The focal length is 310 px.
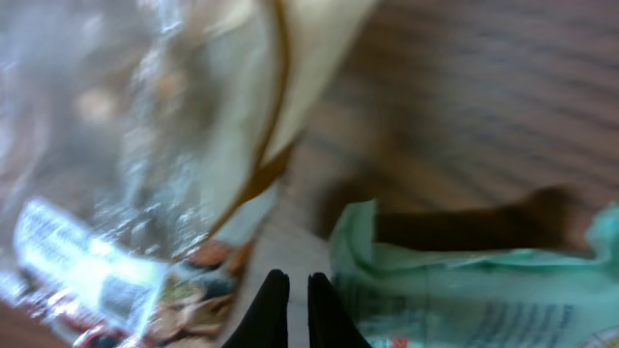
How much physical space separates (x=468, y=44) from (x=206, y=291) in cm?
11.3

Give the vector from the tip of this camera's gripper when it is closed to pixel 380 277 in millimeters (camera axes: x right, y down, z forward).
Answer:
(24, -2, 4)

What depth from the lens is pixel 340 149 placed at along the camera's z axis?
10.3cm

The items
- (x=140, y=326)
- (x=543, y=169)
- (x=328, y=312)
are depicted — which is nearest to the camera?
(x=328, y=312)

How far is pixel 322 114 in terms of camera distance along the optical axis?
0.102m

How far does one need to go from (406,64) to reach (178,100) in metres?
0.066

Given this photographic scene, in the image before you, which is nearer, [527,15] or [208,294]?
[527,15]

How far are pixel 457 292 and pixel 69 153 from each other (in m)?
0.125

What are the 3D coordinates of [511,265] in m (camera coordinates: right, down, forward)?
(0.061, 0.027, 0.092)

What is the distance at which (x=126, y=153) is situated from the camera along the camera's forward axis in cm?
9.0

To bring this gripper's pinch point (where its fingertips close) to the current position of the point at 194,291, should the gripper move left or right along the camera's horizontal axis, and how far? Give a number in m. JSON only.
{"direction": "left", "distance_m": 0.038}

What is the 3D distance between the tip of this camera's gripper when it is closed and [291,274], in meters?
0.026

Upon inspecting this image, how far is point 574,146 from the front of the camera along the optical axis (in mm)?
86

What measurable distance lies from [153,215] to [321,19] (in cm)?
7.7

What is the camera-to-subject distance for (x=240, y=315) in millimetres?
130

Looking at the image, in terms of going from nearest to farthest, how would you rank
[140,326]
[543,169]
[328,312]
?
[328,312] → [543,169] → [140,326]

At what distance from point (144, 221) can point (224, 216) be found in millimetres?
24

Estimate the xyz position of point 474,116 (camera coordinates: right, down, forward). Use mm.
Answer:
(49, -16, 91)

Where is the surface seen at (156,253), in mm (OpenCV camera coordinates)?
(-47, 25, 97)

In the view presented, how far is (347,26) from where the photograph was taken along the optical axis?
0.093 m

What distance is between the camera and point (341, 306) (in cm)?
7.1

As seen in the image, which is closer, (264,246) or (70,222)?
(70,222)

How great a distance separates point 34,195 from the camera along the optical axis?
0.319 ft

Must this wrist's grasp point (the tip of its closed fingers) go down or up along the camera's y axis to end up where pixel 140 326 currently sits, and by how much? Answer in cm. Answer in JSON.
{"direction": "down", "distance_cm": 1.9}

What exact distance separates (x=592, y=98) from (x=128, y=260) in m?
0.141

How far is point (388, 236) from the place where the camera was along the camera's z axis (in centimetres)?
10.6

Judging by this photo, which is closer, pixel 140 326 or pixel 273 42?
pixel 273 42
